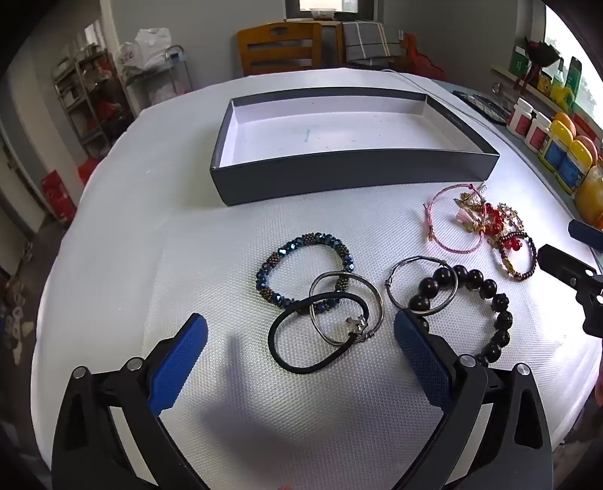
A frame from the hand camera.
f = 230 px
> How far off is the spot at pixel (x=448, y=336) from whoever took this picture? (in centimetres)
12.1 cm
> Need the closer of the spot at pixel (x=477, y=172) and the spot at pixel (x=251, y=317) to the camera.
the spot at pixel (x=251, y=317)
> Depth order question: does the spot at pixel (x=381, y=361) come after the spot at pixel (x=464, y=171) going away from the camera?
nope
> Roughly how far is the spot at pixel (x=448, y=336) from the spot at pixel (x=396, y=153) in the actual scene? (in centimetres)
14.3 cm
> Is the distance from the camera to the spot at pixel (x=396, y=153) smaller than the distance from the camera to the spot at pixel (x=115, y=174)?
yep
